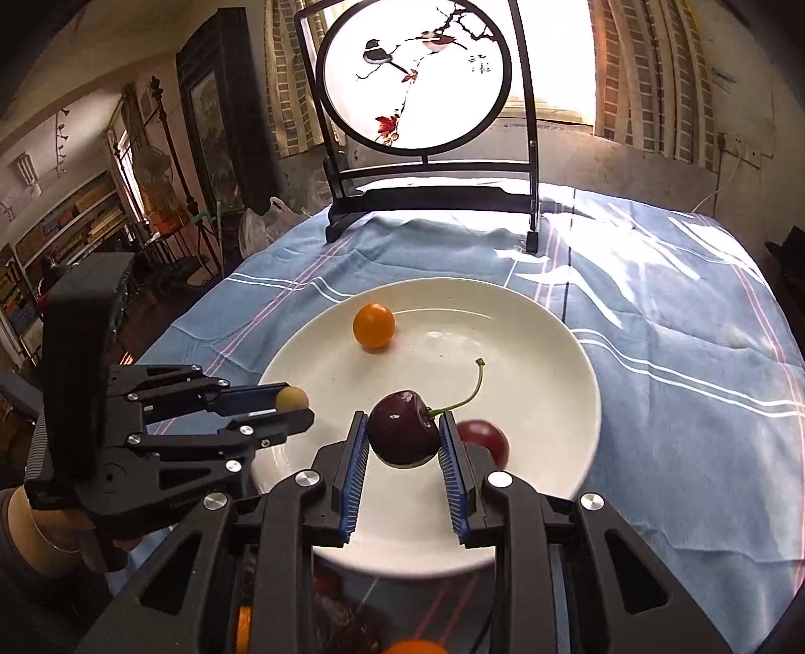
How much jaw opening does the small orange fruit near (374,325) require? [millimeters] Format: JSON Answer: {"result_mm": 36}
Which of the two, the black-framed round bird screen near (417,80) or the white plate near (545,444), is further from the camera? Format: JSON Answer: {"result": "black-framed round bird screen"}
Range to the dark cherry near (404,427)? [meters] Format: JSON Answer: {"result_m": 0.112}
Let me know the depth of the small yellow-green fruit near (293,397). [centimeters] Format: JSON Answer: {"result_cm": 19.0}
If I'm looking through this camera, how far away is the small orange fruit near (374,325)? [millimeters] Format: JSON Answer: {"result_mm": 255}
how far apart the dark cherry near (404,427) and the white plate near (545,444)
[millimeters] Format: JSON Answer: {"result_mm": 119}
